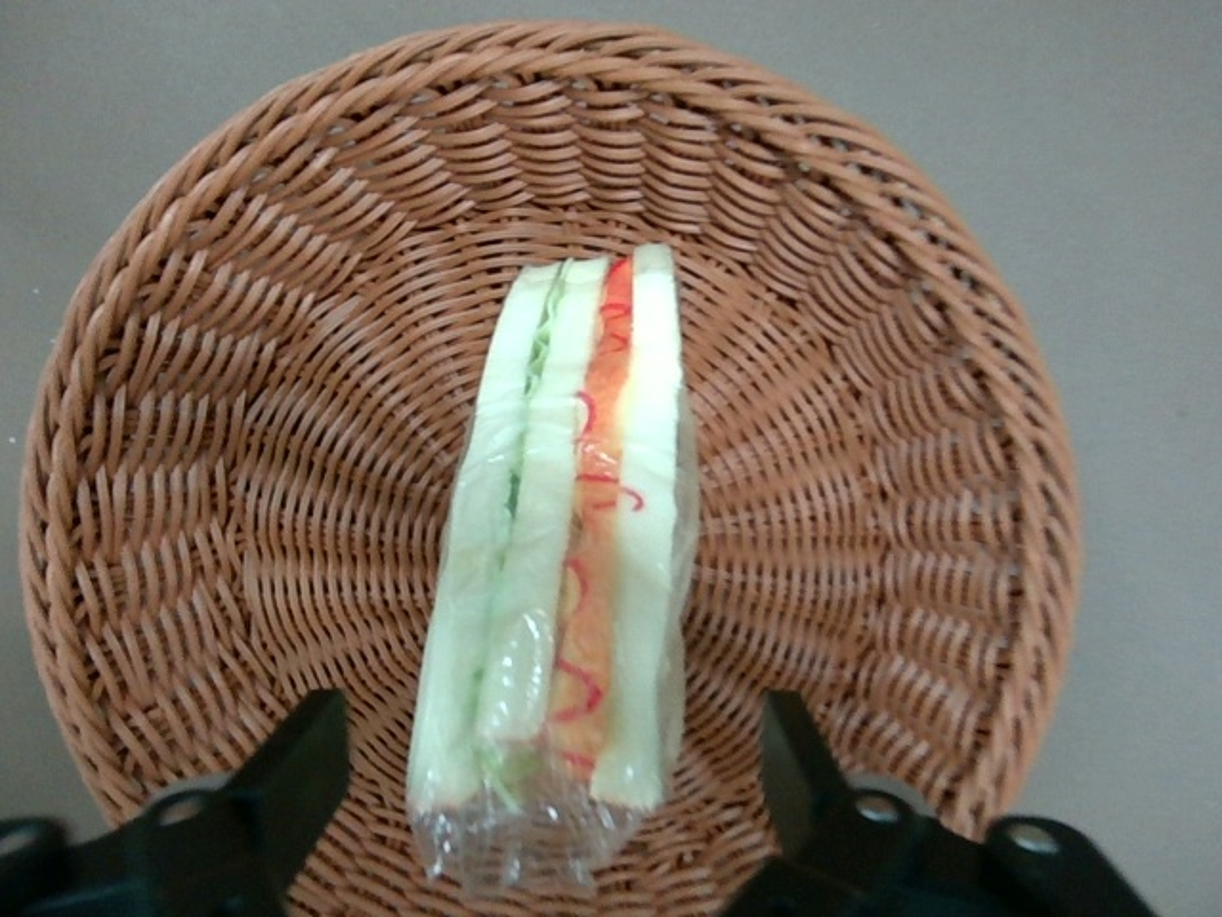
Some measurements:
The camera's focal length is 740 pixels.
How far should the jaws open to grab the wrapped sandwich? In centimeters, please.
About 5.3 centimetres across.
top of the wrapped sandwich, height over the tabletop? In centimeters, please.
Its top is 12.6 centimetres up.
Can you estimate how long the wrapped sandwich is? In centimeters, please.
Roughly 14.8 centimetres at its longest.
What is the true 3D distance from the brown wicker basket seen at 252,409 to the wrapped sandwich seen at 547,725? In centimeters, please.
My estimate is 16.4 centimetres.
